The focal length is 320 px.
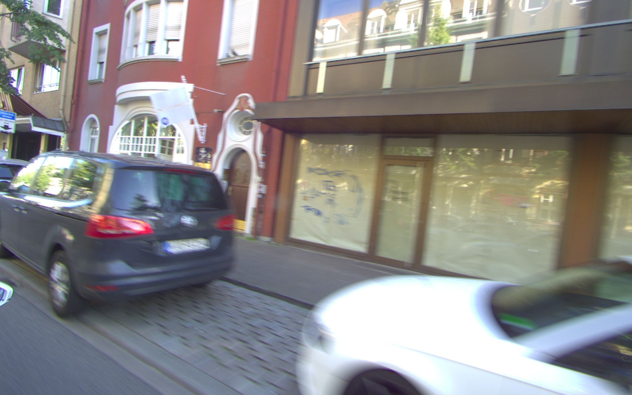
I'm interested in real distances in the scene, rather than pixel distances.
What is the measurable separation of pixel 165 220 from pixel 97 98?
44.3 feet

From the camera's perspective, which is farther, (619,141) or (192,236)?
(619,141)

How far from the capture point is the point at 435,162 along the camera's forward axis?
6.50 m

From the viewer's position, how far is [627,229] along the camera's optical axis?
503 centimetres

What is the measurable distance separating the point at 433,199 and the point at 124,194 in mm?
5393

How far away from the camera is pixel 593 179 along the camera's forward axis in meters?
5.21

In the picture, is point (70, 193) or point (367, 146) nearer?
point (70, 193)

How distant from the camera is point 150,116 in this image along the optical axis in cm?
1160

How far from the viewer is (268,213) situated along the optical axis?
27.9ft

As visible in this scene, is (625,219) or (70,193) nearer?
(70,193)

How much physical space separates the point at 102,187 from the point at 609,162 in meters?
7.02

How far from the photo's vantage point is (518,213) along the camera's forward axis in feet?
18.9

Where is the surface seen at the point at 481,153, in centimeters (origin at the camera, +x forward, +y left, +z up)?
(612, -308, 95)

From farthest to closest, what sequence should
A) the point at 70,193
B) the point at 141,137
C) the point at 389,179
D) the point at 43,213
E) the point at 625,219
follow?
1. the point at 141,137
2. the point at 389,179
3. the point at 625,219
4. the point at 43,213
5. the point at 70,193

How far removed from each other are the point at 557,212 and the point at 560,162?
808mm

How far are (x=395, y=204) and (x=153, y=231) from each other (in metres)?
4.98

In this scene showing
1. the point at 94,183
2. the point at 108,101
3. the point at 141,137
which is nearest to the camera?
the point at 94,183

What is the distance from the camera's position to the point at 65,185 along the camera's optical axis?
11.6 ft

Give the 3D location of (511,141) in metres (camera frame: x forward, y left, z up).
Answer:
(5.88, -3.51, 1.12)

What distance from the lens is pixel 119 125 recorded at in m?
12.6

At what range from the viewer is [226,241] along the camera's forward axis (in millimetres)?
4039

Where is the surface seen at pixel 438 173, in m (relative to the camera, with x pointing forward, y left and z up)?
(6.52, -2.43, 0.62)

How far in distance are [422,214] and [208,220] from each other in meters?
4.40
